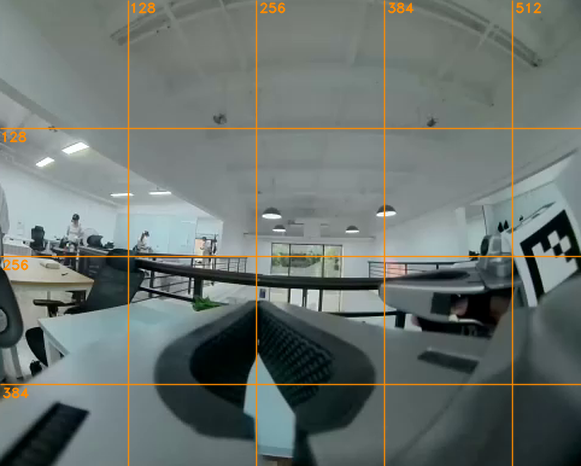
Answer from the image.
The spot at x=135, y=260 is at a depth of 1.1 m.
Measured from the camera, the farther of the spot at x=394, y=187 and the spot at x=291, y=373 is the spot at x=394, y=187.
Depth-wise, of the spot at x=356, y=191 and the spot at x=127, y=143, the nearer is the spot at x=127, y=143.
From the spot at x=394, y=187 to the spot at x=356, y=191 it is 1.2 m.
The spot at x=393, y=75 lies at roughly 2.0 m from the camera.
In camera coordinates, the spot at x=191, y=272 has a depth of 1.1 m.
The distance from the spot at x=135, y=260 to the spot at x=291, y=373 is 1.5 m.
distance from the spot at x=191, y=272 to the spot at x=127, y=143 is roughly 2.0 m
